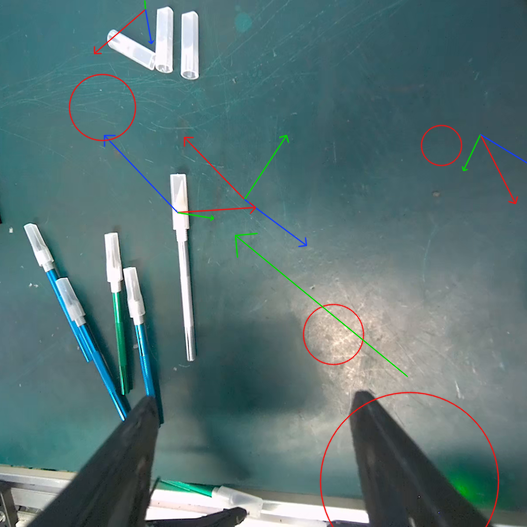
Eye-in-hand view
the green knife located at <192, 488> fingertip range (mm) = 237
